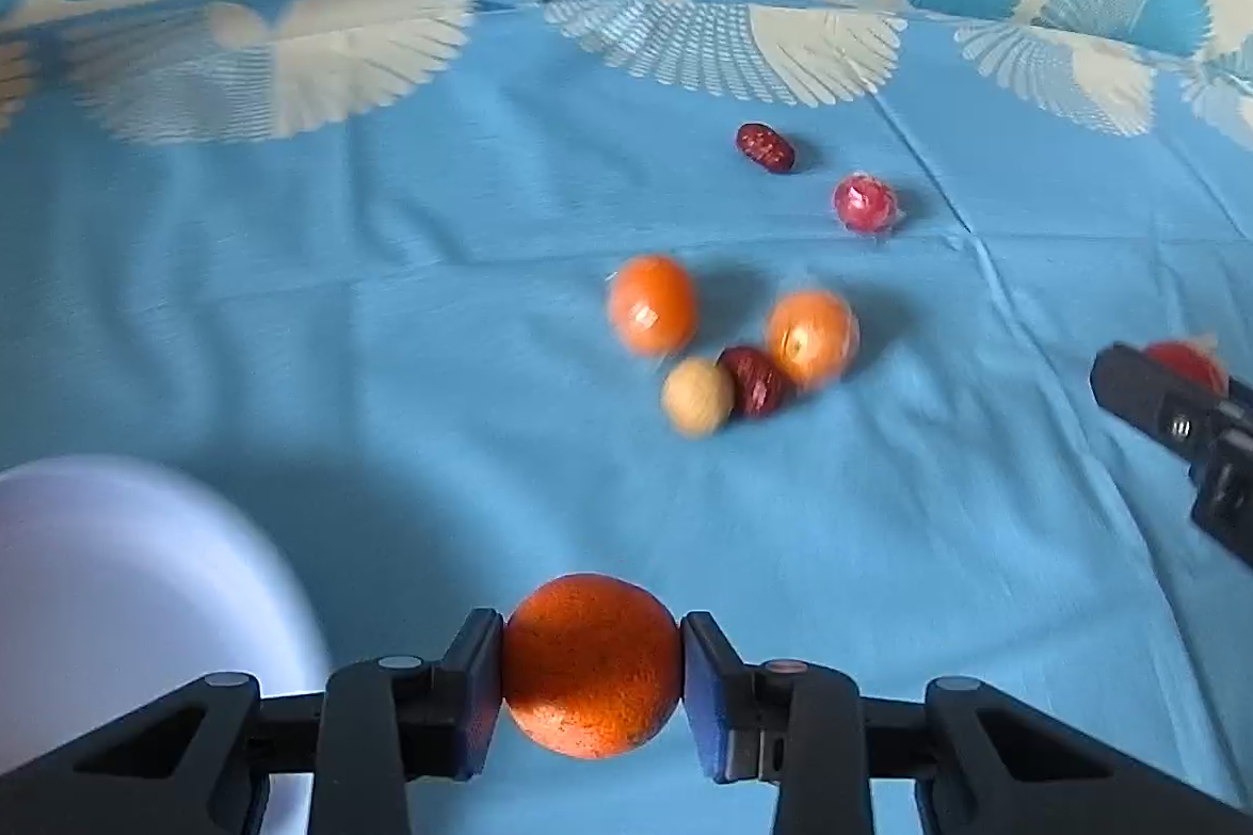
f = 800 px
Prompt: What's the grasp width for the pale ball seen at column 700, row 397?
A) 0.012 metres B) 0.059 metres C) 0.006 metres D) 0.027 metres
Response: D

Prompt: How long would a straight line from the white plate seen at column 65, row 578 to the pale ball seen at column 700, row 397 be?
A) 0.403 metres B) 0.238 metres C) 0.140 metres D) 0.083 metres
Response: B

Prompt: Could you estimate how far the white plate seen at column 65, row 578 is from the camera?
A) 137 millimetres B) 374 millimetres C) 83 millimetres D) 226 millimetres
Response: D

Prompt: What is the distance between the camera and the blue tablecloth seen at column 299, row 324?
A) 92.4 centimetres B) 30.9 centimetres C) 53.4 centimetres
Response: B

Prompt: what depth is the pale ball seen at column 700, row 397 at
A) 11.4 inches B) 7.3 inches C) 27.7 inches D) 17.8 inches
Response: A

